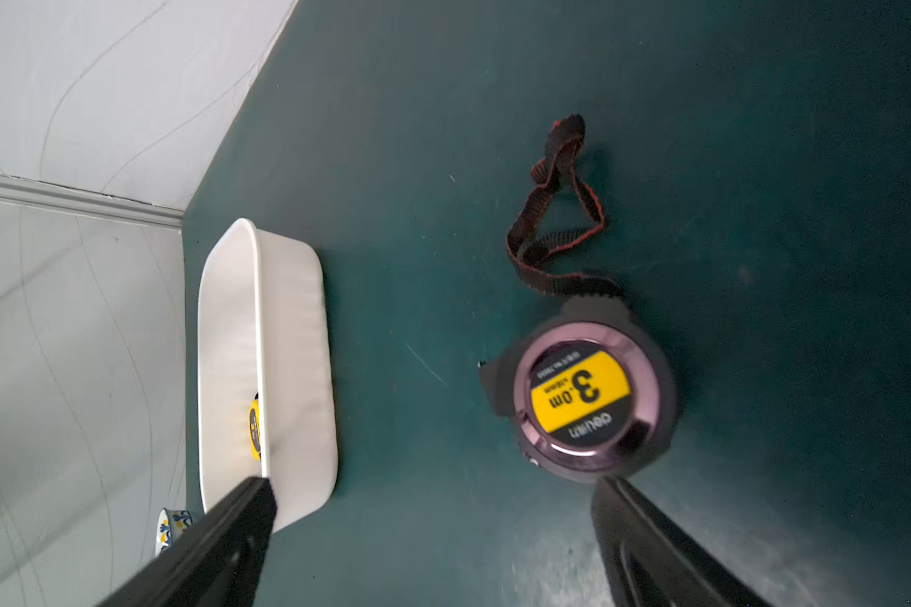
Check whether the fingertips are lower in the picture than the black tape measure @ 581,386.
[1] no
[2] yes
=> 2
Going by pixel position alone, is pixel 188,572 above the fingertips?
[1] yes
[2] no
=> 2
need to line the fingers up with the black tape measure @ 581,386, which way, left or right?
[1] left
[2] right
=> 2
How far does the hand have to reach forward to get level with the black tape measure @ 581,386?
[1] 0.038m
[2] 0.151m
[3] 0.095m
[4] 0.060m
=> 1
